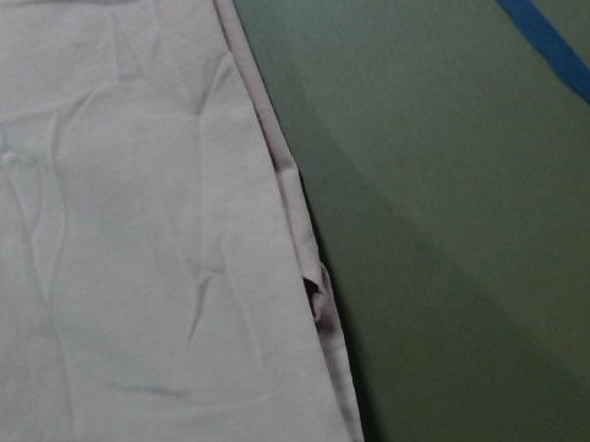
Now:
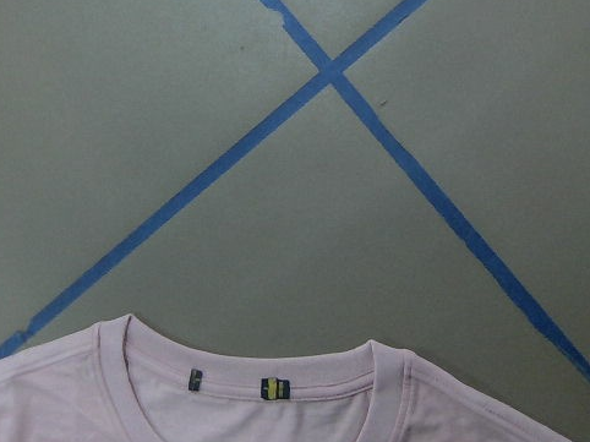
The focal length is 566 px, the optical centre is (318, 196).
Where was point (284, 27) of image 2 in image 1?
out of view
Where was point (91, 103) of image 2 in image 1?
out of view
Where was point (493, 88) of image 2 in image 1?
out of view
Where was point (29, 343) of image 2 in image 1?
out of view
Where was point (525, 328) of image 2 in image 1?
[544, 83]
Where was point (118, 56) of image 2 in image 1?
out of view
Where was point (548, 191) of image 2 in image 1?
out of view
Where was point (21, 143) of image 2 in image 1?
out of view
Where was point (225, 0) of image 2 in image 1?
out of view
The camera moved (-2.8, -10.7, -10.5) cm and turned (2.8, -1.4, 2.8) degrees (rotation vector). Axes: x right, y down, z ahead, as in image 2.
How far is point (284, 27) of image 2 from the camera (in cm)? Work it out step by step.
Match in image 1: out of view, so can't triangulate
Depth ≈ 36.2 cm
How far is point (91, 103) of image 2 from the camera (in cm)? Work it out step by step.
Match in image 1: out of view, so can't triangulate
Depth ≈ 38.5 cm
